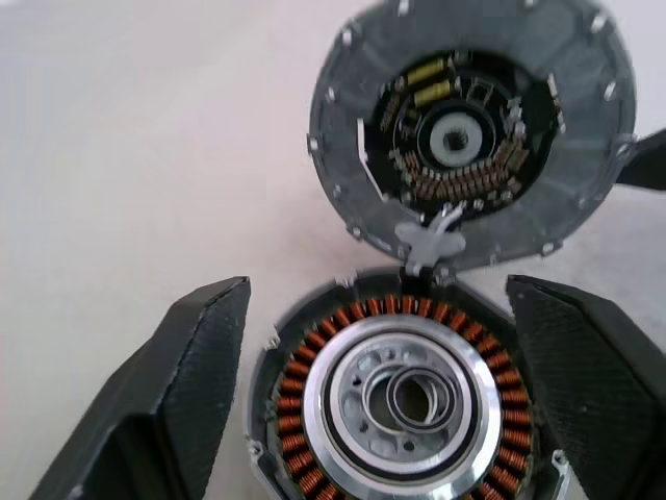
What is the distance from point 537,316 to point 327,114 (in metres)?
0.073

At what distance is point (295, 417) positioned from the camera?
11.5 cm

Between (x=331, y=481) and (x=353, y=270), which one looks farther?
(x=353, y=270)

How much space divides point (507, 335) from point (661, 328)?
0.063 metres

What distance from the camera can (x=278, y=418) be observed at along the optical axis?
0.116 metres

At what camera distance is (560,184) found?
0.353 feet

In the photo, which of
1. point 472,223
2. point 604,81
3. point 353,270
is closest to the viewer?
point 604,81

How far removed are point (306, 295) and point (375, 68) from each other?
69mm

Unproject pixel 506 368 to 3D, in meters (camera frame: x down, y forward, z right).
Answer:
(0.034, 0.118, 0.050)

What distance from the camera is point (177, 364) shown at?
0.063m

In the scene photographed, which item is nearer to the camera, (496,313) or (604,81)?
(604,81)

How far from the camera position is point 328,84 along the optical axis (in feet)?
0.356

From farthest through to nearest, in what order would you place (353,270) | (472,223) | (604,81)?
(353,270), (472,223), (604,81)

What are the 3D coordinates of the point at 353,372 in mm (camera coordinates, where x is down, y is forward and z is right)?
(35, 118, 6)

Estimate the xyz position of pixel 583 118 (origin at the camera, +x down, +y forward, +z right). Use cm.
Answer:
(-3.3, 9.9, 6.1)

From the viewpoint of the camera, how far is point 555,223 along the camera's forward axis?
0.112 m

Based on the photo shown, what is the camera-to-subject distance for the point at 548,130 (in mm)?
104

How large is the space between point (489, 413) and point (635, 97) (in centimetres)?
8.6

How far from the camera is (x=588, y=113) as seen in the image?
98 mm

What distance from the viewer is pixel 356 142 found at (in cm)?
11.7

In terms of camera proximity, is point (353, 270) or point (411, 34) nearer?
point (411, 34)

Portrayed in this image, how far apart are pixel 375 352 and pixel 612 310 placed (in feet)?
0.213
